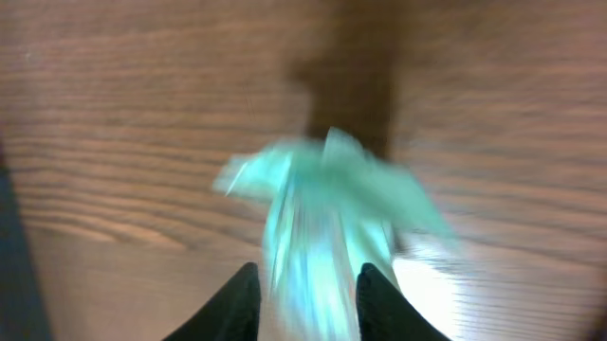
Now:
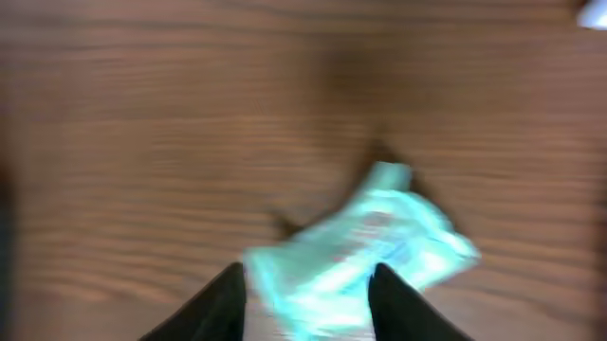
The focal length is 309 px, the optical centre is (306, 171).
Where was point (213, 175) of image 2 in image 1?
[197, 106]
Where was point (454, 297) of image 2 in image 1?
[499, 260]
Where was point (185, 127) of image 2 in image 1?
[154, 42]
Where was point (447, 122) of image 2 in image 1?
[528, 19]
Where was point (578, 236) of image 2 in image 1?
out of view
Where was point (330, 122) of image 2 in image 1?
[345, 26]
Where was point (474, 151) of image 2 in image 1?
[567, 65]
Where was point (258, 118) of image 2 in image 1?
[245, 25]
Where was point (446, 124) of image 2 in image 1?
[526, 22]
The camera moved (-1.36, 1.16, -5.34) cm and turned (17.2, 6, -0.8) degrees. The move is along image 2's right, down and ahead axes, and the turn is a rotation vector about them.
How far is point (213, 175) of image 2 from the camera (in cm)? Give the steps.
Match in image 1: (197, 106)
Lens distortion: small
With the camera's turn undone = (197, 106) rotated by (-17.2, -6, 0.8) degrees = (162, 197)
Disparity in x = 162 - 213 = -51 px
Pixels from centre = 162 - 306 = -144 px
Depth = (focal length · move right - pixels from centre · move ahead) / disparity = (309 · (-1.36) - (-144) · (-5.34)) / (-51) = (-420.24 - 768.96) / (-51) = -1189.2 / (-51) = 23.3 cm
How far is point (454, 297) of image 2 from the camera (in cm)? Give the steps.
Match in image 1: (499, 260)
Lens distortion: small
With the camera's turn undone = (499, 260) rotated by (-17.2, -6, 0.8) degrees = (478, 367)
Disparity in y = 367 - 297 = 70 px
Pixels from centre = 367 - 171 = 196 px
Depth = (focal length · move down - pixels from centre · move ahead) / disparity = (309 · 1.16 - 196 · (-5.34)) / 70 = (358.44 - (-1046.64)) / 70 = 1405.08 / 70 = 20.1 cm
